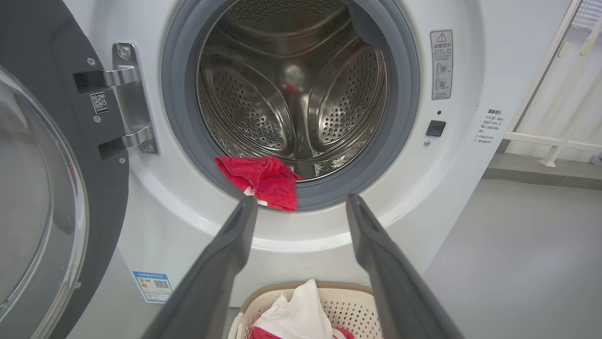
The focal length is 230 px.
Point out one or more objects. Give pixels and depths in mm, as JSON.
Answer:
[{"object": "grey seal", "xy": [404, 118], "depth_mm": 301}]

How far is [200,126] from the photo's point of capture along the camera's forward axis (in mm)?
331

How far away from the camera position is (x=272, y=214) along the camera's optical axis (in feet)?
1.264

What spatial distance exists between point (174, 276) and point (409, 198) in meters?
0.454

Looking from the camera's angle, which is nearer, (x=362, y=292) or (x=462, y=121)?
(x=462, y=121)

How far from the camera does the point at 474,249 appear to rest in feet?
2.442

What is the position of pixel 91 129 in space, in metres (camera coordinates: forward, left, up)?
(0.225, 0.214, 0.037)

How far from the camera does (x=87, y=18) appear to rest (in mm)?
225

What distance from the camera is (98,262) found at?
26.2 cm

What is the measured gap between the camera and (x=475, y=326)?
1.719ft

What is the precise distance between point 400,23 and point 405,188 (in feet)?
0.752

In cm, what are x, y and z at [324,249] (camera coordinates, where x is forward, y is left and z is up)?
(40.3, -4.3, -14.8)

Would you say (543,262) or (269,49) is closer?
(269,49)

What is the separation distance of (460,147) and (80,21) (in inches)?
18.79

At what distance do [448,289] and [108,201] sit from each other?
2.550ft

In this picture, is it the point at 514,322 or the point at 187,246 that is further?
the point at 514,322

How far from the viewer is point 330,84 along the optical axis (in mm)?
578

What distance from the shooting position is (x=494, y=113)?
0.923ft
